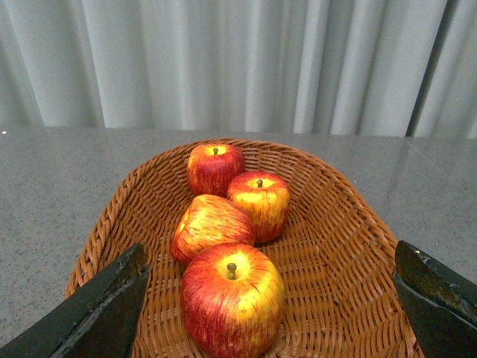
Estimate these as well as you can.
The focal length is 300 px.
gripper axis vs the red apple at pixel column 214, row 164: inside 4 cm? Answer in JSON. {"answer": false}
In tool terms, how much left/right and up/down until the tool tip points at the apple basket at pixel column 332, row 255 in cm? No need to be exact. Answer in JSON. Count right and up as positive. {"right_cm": 8, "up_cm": -13}
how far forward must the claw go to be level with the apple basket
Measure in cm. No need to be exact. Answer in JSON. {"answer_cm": 13}
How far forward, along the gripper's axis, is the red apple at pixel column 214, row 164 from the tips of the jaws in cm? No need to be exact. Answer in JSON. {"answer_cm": 22}
